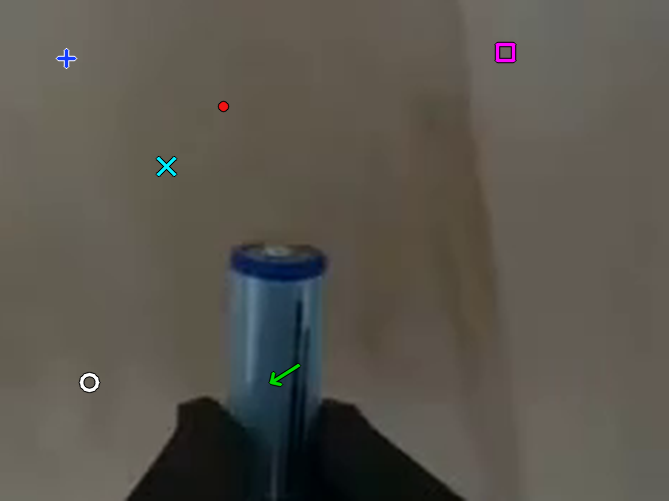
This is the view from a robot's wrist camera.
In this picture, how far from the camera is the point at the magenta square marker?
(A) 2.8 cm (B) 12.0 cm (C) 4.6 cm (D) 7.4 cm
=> (B) 12.0 cm
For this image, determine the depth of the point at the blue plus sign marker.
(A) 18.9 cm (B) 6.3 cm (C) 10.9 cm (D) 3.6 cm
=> (C) 10.9 cm
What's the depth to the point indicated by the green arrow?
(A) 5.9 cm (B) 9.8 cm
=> (B) 9.8 cm
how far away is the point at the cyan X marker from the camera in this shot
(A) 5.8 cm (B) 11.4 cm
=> (B) 11.4 cm
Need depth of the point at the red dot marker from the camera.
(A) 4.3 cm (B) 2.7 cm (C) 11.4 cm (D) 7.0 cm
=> (C) 11.4 cm
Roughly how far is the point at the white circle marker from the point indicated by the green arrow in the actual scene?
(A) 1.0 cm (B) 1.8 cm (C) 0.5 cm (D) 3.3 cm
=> (D) 3.3 cm
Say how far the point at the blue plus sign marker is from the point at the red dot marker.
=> 2.0 cm
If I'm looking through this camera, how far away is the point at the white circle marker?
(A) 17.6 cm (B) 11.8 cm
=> (B) 11.8 cm
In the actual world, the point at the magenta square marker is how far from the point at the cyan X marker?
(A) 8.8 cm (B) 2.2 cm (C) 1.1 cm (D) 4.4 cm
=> (D) 4.4 cm
